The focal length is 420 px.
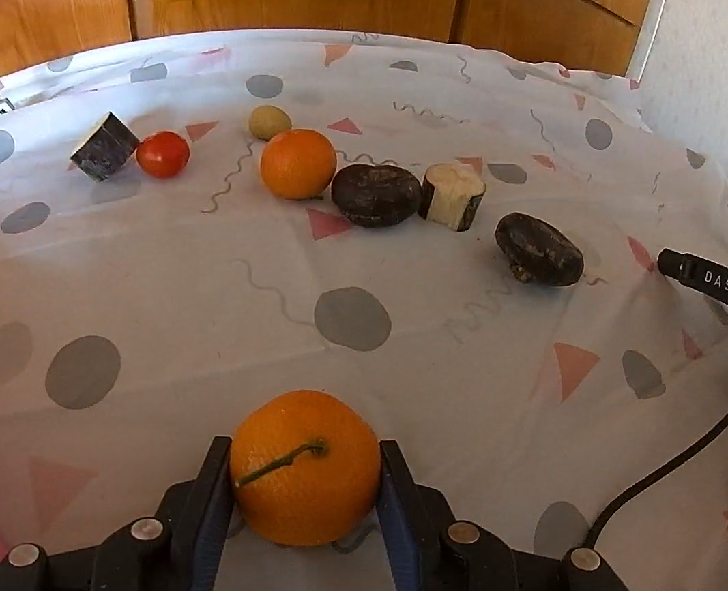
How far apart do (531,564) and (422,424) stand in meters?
0.069

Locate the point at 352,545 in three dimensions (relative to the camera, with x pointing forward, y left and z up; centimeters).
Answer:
(10.2, 0.1, -6.9)

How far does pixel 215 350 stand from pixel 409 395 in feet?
0.228

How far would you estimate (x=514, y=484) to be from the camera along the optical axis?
12.3 centimetres

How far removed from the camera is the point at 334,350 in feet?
0.489

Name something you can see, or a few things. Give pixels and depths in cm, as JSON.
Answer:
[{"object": "orange", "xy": [304, 467], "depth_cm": 9.0}, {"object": "table", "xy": [170, 290], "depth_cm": 15.5}]

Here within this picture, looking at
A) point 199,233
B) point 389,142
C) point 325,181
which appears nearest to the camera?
point 199,233

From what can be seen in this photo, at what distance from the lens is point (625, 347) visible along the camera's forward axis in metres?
0.180

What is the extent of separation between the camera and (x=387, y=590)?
94 millimetres

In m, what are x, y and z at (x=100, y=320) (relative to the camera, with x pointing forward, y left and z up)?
(0.138, 0.100, -0.007)

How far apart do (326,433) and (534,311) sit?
12.8 centimetres

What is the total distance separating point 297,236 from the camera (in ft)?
0.627

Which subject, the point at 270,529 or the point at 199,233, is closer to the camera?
the point at 270,529

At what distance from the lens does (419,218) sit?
21.9 cm

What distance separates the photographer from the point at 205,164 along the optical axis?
0.227 meters

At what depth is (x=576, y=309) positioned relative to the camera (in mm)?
193

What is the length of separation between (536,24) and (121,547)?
68.5 centimetres

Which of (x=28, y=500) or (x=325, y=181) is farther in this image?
(x=325, y=181)
